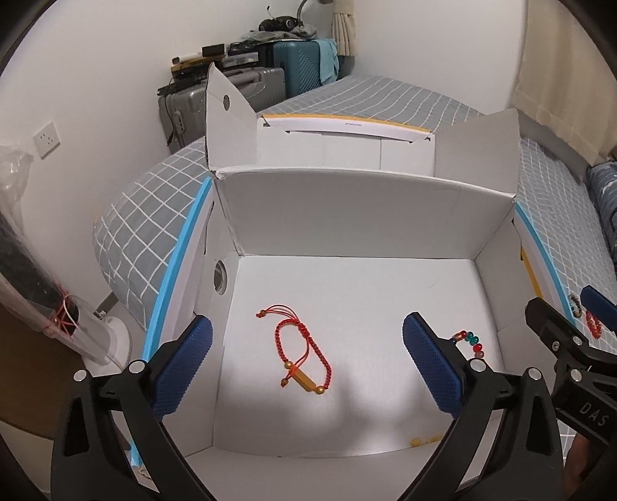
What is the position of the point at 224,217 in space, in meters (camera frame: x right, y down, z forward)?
(-0.082, -0.035, 0.224)

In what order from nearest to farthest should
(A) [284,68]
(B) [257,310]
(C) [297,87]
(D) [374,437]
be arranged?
1. (D) [374,437]
2. (B) [257,310]
3. (A) [284,68]
4. (C) [297,87]

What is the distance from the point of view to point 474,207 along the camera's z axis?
208 mm

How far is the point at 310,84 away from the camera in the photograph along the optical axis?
0.85 m

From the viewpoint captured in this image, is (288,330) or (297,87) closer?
(288,330)

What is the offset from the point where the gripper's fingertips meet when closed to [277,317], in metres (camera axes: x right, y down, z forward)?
(-0.029, 0.031, 0.104)

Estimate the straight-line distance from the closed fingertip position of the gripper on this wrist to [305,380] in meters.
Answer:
0.10

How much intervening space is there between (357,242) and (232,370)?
188mm

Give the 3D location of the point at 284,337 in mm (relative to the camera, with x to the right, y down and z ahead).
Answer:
(-22, 83, 221)

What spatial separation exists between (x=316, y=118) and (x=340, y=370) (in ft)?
1.29

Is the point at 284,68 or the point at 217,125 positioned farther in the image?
the point at 284,68

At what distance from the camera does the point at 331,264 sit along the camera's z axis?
0.901 feet

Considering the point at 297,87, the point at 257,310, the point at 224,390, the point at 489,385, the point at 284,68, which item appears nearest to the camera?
the point at 489,385

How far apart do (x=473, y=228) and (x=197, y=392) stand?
12.94 inches

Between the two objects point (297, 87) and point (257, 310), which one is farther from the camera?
point (297, 87)

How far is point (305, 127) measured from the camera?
0.38 m

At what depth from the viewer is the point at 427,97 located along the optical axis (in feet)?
2.60

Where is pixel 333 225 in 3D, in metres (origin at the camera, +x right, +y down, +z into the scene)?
(0.027, -0.028, 0.240)

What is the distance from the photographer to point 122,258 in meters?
0.28

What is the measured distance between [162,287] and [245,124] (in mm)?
271

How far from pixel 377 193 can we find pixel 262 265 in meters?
0.15

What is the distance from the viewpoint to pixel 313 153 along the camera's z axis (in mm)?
392

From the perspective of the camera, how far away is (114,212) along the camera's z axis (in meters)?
0.34

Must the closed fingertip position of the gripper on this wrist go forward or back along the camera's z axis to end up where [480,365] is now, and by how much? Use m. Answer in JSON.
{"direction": "back", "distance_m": 0.071}

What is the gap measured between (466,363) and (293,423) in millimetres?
170

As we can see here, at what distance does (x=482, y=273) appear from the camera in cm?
25.8

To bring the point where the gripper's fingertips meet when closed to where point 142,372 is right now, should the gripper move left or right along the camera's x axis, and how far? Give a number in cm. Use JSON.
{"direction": "left", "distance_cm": 5.6}
